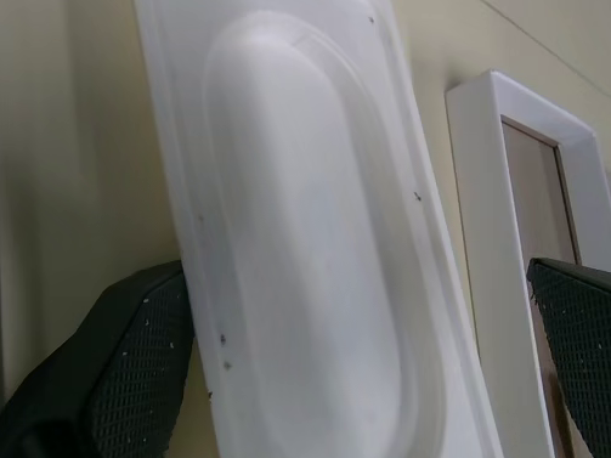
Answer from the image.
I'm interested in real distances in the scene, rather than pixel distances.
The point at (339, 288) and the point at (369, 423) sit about three centimetres from each other.
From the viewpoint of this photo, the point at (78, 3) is ten centimetres away.
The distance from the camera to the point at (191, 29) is eleven centimetres.
